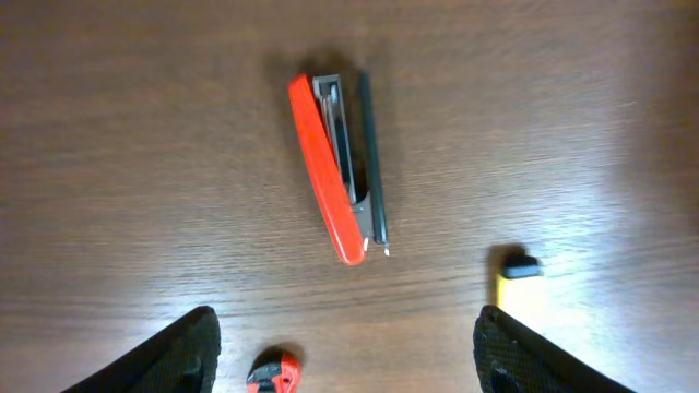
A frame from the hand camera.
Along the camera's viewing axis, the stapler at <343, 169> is 185 millimeters out.
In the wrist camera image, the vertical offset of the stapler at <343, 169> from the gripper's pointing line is 4 millimeters up.
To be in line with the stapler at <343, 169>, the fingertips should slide 3 millimeters left.
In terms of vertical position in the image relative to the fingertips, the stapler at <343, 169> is further up.
